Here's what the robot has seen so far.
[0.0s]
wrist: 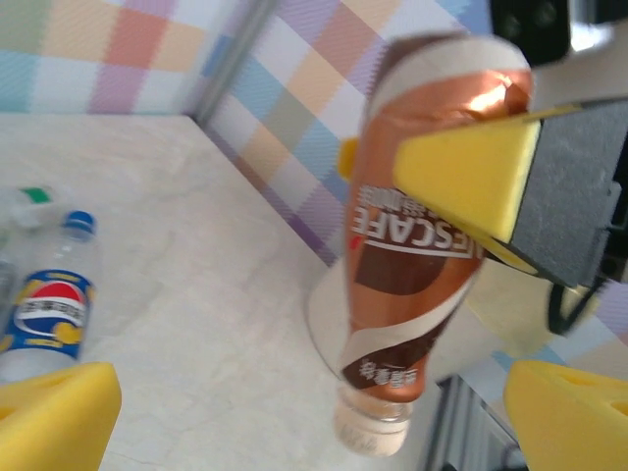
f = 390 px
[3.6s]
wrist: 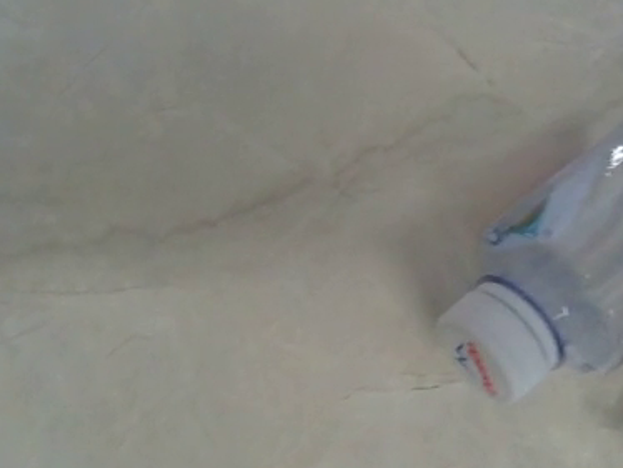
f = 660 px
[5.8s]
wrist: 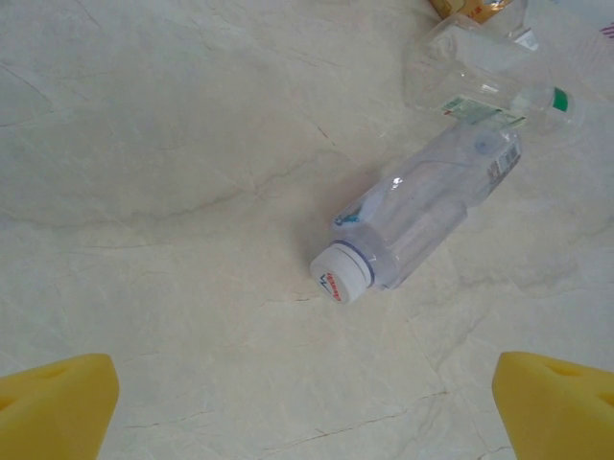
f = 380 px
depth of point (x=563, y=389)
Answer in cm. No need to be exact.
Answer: 7
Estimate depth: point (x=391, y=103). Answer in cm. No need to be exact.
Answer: 29
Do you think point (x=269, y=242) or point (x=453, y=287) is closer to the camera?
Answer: point (x=269, y=242)
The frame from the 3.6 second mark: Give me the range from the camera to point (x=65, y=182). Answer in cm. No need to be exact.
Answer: 20
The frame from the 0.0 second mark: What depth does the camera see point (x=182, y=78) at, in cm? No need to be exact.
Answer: 71
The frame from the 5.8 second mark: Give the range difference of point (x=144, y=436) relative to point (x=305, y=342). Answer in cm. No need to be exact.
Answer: -4
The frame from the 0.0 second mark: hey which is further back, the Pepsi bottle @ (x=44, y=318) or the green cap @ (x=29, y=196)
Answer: green cap
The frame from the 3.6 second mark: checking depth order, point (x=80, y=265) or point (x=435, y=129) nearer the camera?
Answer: point (x=80, y=265)
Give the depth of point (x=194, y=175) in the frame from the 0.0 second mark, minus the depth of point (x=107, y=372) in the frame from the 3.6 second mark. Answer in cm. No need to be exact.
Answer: 46
